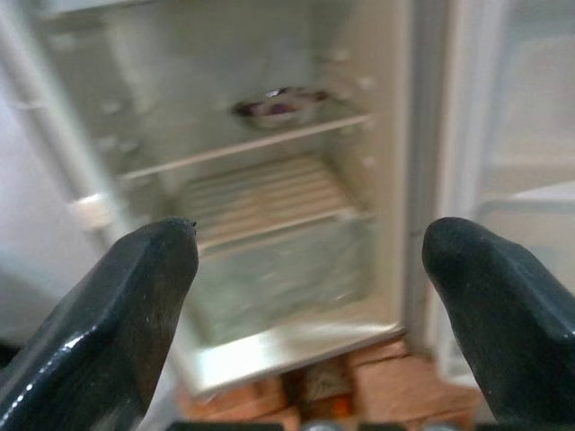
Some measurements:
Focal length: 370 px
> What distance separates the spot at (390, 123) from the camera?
51.8 cm
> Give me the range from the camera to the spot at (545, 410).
6.2 cm
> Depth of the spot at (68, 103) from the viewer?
38.4 cm
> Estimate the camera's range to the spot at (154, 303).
7.3 cm
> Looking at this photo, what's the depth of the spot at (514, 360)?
6.8 cm
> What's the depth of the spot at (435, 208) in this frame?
48.2 cm
